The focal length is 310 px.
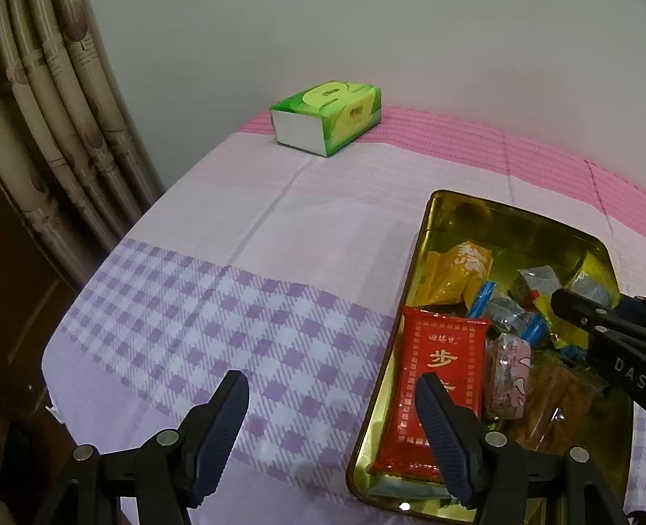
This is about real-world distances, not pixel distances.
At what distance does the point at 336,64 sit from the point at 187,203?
341mm

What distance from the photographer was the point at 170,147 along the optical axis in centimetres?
77.2

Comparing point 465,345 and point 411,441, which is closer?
point 411,441

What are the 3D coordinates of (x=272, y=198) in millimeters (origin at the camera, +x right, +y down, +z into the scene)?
(-55, -70, 330)

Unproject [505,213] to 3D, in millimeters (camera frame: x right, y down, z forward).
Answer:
(153, -45, 229)

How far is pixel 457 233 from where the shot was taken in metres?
0.267

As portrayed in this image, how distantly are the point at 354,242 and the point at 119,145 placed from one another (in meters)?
0.838

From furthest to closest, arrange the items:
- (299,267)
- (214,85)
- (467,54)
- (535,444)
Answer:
1. (214,85)
2. (467,54)
3. (299,267)
4. (535,444)

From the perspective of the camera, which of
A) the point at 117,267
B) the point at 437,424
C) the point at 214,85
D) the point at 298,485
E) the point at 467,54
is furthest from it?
the point at 214,85

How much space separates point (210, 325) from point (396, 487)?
179 millimetres

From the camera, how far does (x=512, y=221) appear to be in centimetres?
23.0

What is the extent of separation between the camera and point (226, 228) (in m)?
0.307

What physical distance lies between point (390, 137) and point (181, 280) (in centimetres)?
31.9

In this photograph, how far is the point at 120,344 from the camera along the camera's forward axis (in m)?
0.229

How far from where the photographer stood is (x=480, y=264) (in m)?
0.203

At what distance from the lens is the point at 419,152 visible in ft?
1.215

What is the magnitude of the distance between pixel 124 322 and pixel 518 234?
1.205 ft

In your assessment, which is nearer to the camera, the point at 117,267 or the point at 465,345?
the point at 465,345

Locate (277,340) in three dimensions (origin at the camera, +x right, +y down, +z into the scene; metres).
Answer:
(-0.032, 0.055, 0.215)

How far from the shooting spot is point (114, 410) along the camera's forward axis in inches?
7.43

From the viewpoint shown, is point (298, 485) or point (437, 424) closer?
point (437, 424)

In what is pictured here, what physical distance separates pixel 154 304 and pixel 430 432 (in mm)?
255

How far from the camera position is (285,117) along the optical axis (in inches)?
14.58
